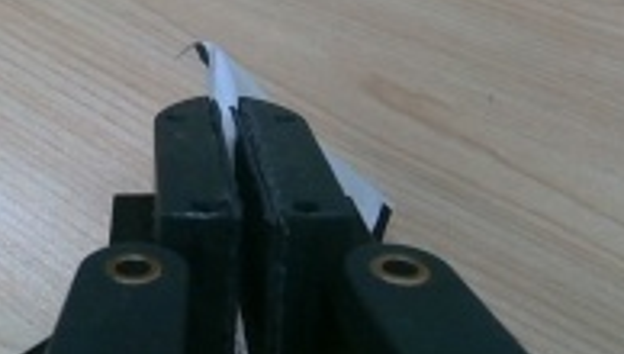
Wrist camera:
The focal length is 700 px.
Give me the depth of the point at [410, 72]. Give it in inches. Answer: 7.2 inches
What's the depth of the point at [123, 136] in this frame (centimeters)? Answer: 16.4 centimeters
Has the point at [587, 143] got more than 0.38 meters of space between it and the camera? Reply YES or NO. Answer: NO
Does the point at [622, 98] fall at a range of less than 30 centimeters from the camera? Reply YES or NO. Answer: YES
